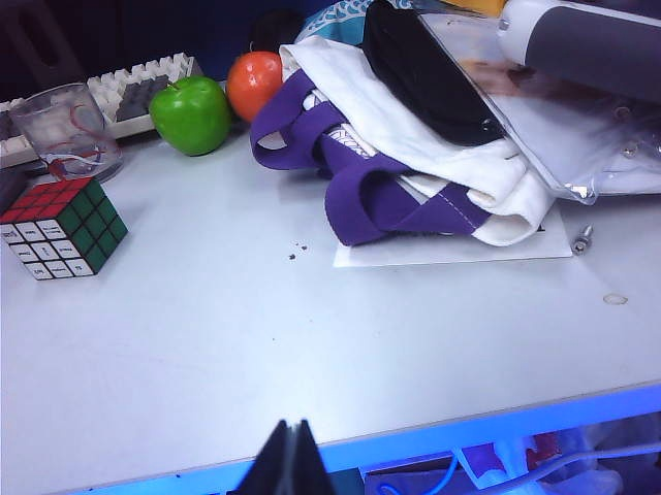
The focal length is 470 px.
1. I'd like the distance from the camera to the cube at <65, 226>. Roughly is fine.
13 inches
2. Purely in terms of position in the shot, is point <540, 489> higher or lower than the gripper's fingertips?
lower
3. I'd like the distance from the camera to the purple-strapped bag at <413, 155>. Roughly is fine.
12 inches
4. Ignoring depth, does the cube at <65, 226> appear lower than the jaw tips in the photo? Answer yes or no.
no
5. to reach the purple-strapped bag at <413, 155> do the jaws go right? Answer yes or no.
yes
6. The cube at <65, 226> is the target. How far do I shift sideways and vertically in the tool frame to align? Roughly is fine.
left 8 inches, then down 3 inches
